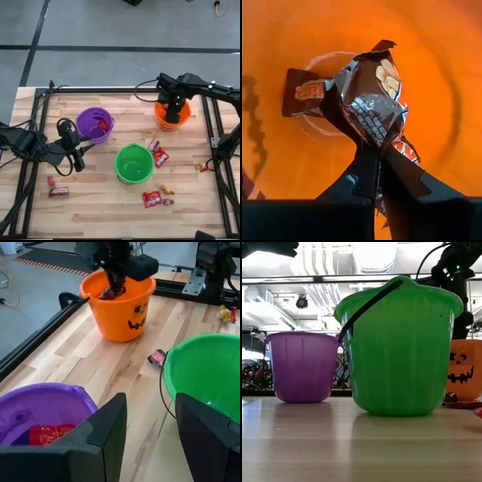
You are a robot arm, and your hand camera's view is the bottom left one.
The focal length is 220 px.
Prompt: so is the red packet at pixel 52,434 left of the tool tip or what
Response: yes

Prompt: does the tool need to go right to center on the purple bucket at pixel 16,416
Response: no

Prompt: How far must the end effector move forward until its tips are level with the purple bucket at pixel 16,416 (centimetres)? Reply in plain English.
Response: Counting only the direction the gripper points, the purple bucket at pixel 16,416 is ahead of the jaw tips by 15.3 cm.

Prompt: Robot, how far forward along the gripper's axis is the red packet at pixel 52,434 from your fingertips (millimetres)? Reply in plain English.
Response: The fingertips would draw level with the red packet at pixel 52,434 after a forward move of 173 mm.

